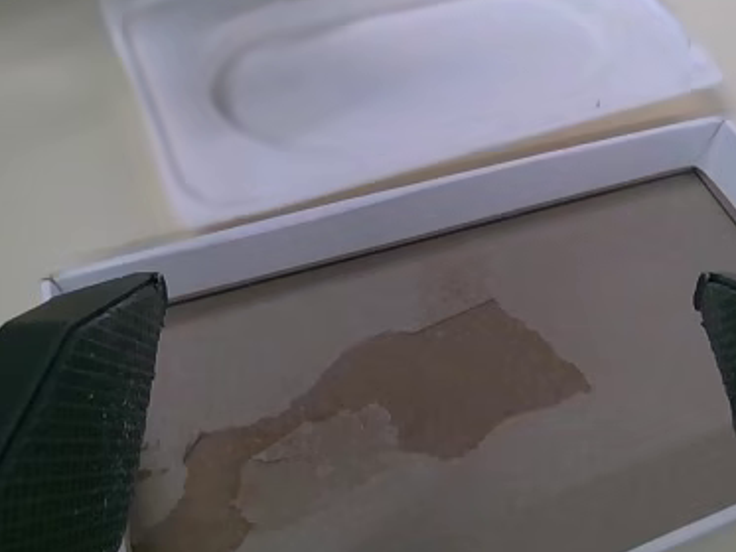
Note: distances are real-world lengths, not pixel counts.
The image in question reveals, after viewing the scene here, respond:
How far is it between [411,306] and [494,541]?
0.058 metres

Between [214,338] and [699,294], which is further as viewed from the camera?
[214,338]

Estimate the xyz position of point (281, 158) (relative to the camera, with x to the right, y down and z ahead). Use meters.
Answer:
(-0.023, -0.032, 0.210)

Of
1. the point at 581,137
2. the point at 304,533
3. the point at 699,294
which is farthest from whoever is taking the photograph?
the point at 581,137

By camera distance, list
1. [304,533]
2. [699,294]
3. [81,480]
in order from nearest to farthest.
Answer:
[81,480]
[699,294]
[304,533]

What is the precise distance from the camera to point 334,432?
0.563ft

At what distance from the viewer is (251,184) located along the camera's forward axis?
0.204 meters

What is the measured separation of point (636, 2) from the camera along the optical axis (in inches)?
10.26

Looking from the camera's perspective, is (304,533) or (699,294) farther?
(304,533)

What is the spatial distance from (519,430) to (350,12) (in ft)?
0.472

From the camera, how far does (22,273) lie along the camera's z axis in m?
0.187

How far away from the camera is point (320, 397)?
176 mm

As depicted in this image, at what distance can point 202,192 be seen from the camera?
20.2 centimetres

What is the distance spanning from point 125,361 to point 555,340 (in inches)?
4.91

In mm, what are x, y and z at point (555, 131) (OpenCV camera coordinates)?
(54, -42, 224)

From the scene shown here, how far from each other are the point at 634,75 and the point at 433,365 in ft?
0.397

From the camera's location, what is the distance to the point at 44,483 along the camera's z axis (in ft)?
0.216

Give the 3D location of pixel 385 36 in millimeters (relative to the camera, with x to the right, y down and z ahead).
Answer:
(6, -75, 241)

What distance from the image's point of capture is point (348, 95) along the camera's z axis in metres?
0.225

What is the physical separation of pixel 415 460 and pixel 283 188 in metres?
0.079

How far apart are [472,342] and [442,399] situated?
17 mm

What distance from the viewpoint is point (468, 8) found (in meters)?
0.252

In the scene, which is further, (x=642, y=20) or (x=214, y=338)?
(x=642, y=20)
